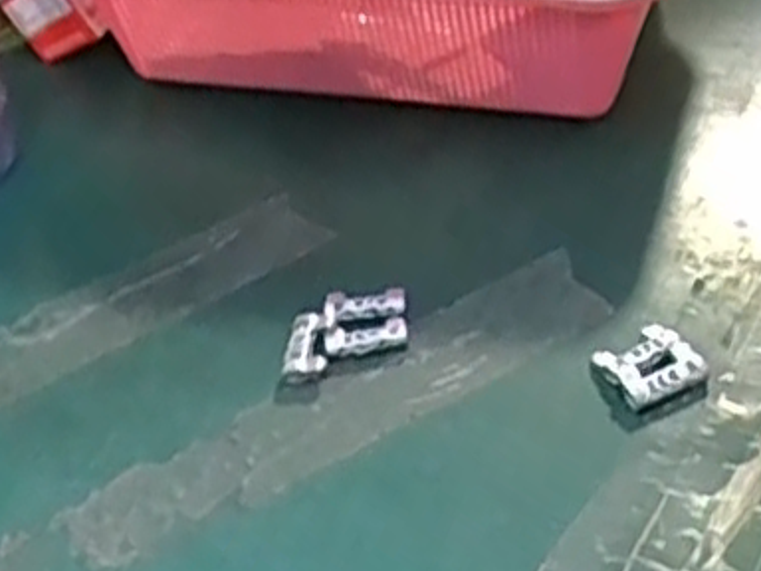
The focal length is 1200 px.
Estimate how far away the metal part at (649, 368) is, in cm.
41.7
